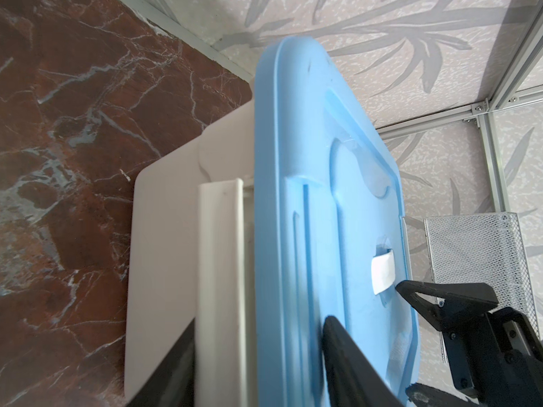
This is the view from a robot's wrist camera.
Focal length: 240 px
fingertips to the blue lid along approach axis - 0.031 metres.
sideways offset of the blue lid from fingertips - Right by 0.021 metres.
sensor-to-white side latch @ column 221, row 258 distance - 0.083 metres.
Up/down to aim the gripper at the blue lid (camera frame) - Up.
fingertip-to-white side latch lateral offset - Left by 0.015 metres.
